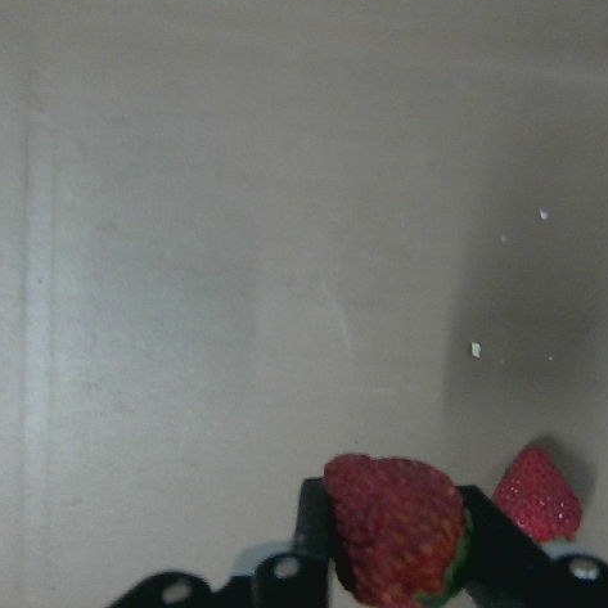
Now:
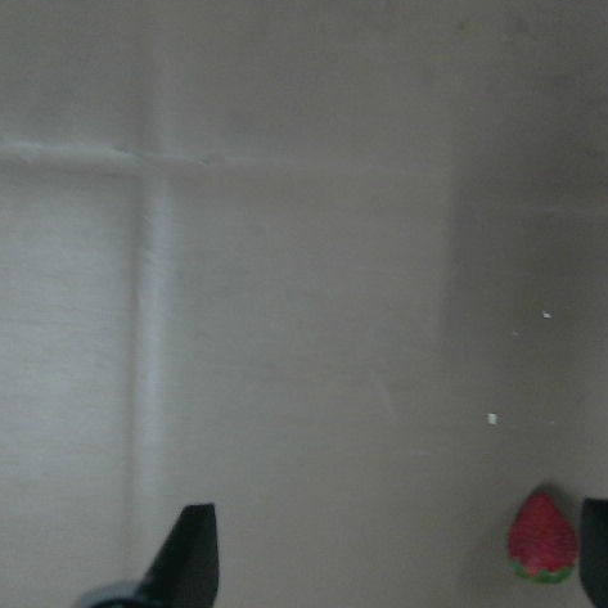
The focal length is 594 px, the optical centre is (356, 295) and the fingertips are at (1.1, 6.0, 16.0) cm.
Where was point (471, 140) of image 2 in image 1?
out of view
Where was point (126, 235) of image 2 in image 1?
[18, 92]
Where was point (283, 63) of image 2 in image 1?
out of view
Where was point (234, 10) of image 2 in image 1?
out of view
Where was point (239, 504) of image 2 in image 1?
[160, 450]
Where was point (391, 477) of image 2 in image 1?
[348, 422]
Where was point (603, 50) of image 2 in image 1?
out of view
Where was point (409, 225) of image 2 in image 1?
[371, 90]
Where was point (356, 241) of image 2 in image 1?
[304, 107]
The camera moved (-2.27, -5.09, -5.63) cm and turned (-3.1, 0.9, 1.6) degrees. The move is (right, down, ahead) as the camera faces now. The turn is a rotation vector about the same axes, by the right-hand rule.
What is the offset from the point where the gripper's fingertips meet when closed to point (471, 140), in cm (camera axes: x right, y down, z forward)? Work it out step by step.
In image 1: out of view, so can't triangulate
Depth by eye ≈ 25.2 cm
Right of the camera = (x − centre x) × depth ÷ focal length = (471 − 356) × 25.2 ÷ 594 = 4.9 cm
Down from the camera = (y − centre y) × depth ÷ focal length = (140 − 295) × 25.2 ÷ 594 = -6.6 cm
Offset = (right, down, depth) − fingertips = (4.9, -6.6, 25.2) − (1.1, 6.0, 16.0) = (3.8, -12.6, 9.2) cm
Between the fingers? no
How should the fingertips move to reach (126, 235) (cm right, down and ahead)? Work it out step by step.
In image 1: (18, 92)
Lens distortion: small
Corrected for the turn = (18, 92) rotated by (3.1, -0.9, -1.6) degrees = (-8, 63)
Parallax in y = 63 − 235 = -172 px
Pixels from centre = 63 − 295 = -232 px
Depth = (focal length × move down − pixels from centre × move ahead) ÷ parallax = (594 × (-5.09) − (-232) × (-5.63)) ÷ (-172) = (-3023.46 − 1306.16) ÷ (-172) = -4329.62 ÷ (-172) = 25.2 cm
Right of the camera = (x − centre x) × depth ÷ focal length = (126 − 356) × 25.2 ÷ 594 = -9.8 cm
Down from the camera = (y − centre y) × depth ÷ focal length = (235 − 295) × 25.2 ÷ 594 = -2.5 cm
Offset = (right, down, depth) − fingertips = (-9.8, -2.5, 25.2) − (1.1, 6.0, 16.0) = (-10.9, -8.5, 9.2) cm
Between the fingers? no
